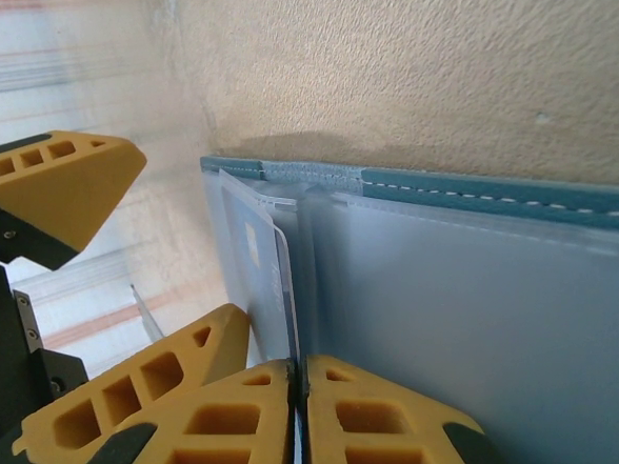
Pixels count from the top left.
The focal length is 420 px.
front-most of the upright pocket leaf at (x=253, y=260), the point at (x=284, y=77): the point at (x=284, y=77)
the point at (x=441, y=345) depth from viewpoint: 0.072 m
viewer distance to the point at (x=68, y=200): 0.180 m
